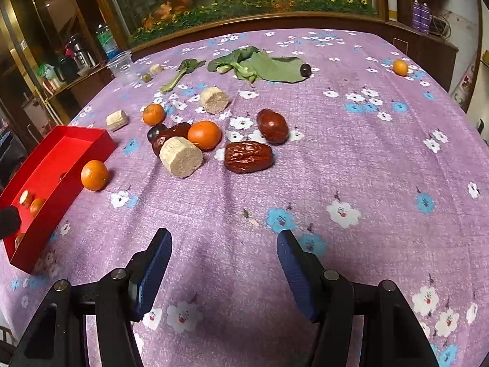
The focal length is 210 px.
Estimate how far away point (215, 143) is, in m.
0.213
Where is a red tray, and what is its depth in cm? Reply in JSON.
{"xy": [65, 150], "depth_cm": 32.4}
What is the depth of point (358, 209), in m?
0.138
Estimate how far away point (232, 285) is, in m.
0.128
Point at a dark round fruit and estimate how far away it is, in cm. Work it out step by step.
Position in the image: (158, 127)
Edges: (147, 139), (163, 124)
Size in the image = √((163 - 147)² + (139 - 124)²) = 22 px
Physical size ≈ 2.6 cm
Distance = focal length · physical size / size in the image = 210 · 2.6 / 22 = 24.8 cm
